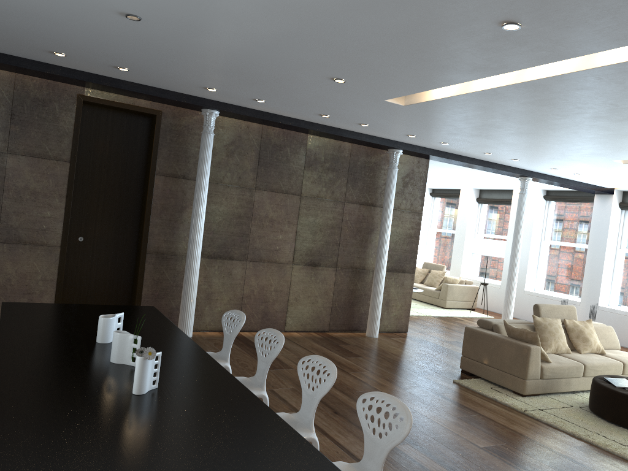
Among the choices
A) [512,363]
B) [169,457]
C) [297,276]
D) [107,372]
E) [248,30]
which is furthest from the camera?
[297,276]

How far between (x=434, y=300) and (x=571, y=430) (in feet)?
25.3

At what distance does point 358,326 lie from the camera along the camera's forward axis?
8564mm

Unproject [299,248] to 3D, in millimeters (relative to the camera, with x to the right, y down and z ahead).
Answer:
(-211, 193, 7944)

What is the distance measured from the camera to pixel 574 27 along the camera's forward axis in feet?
10.6

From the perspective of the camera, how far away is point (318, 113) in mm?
6719

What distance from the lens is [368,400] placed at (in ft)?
9.32

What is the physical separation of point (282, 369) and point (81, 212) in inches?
124

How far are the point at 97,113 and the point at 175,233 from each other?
5.73 feet

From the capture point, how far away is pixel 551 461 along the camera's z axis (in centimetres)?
433

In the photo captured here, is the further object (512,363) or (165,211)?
(165,211)

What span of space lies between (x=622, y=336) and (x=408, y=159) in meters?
5.60

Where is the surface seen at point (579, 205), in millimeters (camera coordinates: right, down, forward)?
(5746, -644, 11783)

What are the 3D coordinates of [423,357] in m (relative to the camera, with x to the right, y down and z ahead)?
(1.50, 1.66, 7.43)

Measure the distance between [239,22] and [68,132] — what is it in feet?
11.3

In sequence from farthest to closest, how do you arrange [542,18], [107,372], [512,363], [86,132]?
[86,132]
[512,363]
[542,18]
[107,372]

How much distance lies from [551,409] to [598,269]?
6228 mm

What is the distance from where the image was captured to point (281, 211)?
7.75 meters

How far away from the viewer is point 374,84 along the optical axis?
16.6 feet

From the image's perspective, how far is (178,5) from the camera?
365 centimetres

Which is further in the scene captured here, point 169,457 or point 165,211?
point 165,211

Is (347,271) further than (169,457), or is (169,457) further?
(347,271)

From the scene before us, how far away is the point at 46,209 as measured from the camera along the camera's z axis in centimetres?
630
